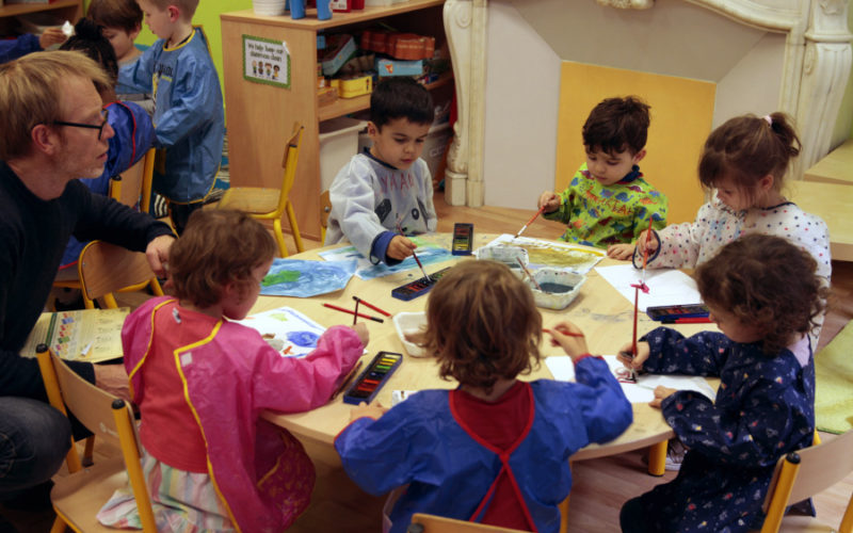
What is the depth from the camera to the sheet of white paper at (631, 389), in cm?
164.3
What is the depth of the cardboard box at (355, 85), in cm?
416.0
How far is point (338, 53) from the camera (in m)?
4.152
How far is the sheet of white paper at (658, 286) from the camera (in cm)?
211.1
